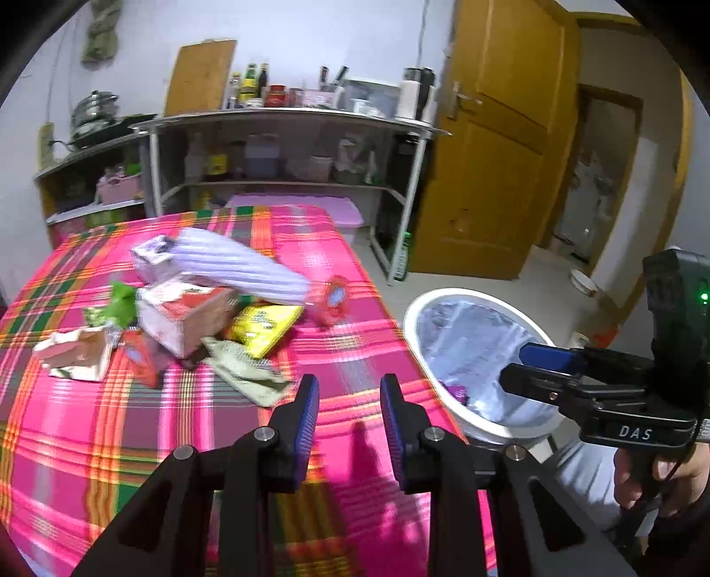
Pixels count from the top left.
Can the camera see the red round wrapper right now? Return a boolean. true
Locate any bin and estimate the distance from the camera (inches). 415,320, 12.4 inches
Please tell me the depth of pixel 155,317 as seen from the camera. about 6.1 inches
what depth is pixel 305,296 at about 8.7 inches
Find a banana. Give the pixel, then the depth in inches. The camera can't see the banana from here.
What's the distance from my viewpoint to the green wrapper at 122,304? about 7.2 inches
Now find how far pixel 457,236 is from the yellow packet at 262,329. about 51.2 inches
